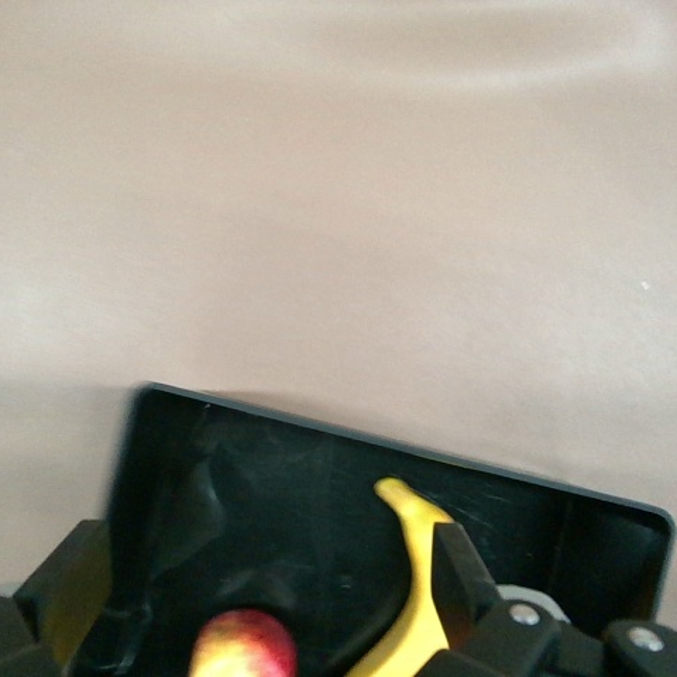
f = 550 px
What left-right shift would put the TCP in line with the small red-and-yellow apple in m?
Left 0.028 metres
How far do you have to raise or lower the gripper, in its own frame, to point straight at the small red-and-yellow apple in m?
Down 0.146 metres
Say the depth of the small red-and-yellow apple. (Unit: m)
0.345 metres
